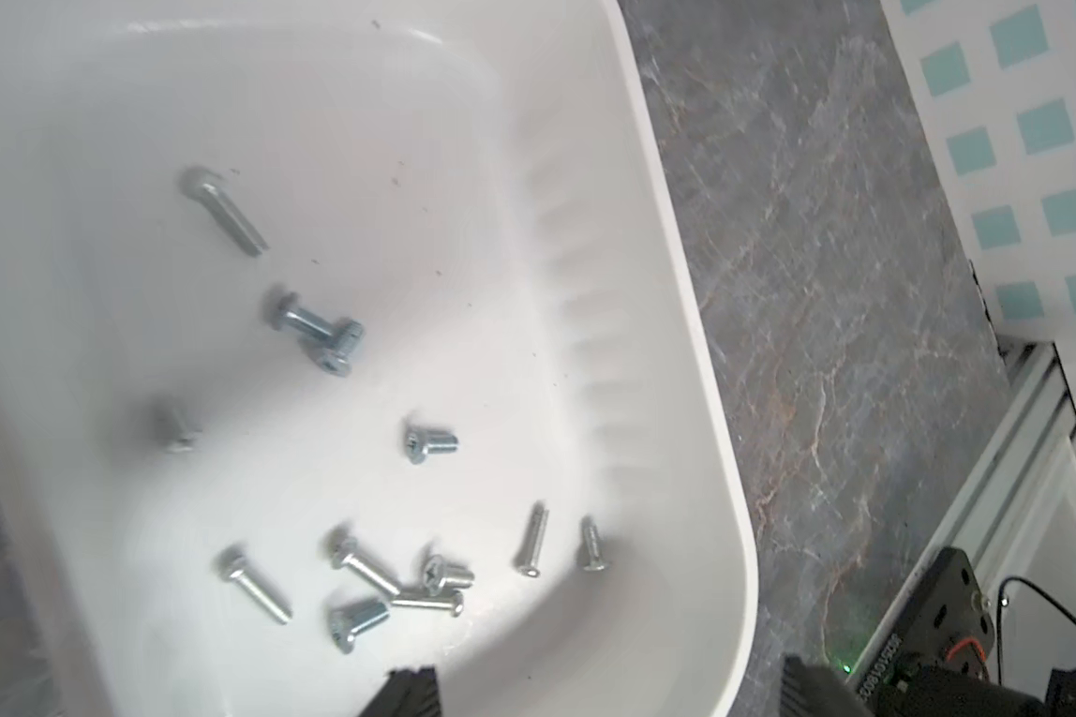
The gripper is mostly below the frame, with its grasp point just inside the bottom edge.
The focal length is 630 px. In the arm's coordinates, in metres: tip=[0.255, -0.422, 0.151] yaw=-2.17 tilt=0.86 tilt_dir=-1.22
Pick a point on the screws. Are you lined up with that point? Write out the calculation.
Screws: pixel (363, 568)
Going straight down, the gripper lands at: (385, 598)
Offset right in the picture ≈ -0.008 m
Offset up in the picture ≈ 0.009 m
Picture right, in the arm's axes = (cos(yaw), sin(yaw)) = (cos(-2.17), sin(-2.17)) = (-0.564, -0.826)
Picture up, in the arm's axes = (-sin(yaw), cos(yaw)) = (0.826, -0.564)
Move = offset right * picture right + offset up * picture up = -0.008 * (-0.564, -0.826) + 0.009 * (0.826, -0.564) = (0.012, 0.002) m
Goal = tip + move = (0.255, -0.422) + (0.012, 0.002) = (0.267, -0.420) m
Distance to move = sqrt(0.012^2 + 0.002^2) = 0.012 m
Lined up (within 0.02 m)? 0.012 < 0.02, so yes
